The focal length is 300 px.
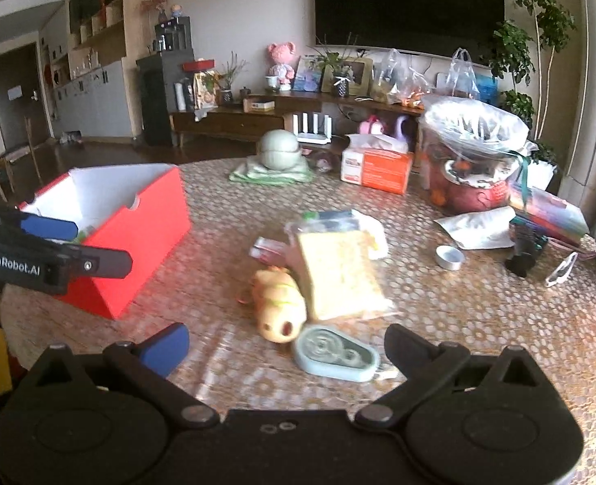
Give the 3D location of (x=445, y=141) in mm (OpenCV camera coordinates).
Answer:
(249, -172, 452)

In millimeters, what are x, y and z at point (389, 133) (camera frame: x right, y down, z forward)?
(541, -648, 1667)

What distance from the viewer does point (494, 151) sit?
0.413 metres

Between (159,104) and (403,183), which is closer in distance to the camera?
(403,183)

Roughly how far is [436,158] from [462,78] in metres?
1.307

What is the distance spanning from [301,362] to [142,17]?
343.1cm

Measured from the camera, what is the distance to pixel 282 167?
62.4 centimetres

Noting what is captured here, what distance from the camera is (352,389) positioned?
0.246m

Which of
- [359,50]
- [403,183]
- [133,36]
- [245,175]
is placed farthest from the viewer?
[133,36]

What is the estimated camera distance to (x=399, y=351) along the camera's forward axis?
10.8 cm

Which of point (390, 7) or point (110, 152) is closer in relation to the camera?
point (390, 7)

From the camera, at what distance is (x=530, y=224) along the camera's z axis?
1.469ft

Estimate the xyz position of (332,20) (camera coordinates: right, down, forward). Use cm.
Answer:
(23.1, -143.7, 157.4)

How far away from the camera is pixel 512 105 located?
122.3cm

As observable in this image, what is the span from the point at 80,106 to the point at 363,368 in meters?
4.493

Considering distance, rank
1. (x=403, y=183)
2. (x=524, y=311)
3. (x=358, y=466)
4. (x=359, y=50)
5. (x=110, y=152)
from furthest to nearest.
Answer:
(x=110, y=152)
(x=359, y=50)
(x=403, y=183)
(x=524, y=311)
(x=358, y=466)

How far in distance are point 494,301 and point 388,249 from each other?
16.8cm

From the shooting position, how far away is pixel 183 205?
1.427ft

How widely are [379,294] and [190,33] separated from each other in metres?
2.893

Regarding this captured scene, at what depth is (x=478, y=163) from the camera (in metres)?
0.450

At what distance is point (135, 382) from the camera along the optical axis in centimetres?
6.2

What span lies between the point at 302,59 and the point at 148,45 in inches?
69.71

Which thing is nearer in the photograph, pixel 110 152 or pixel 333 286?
pixel 333 286
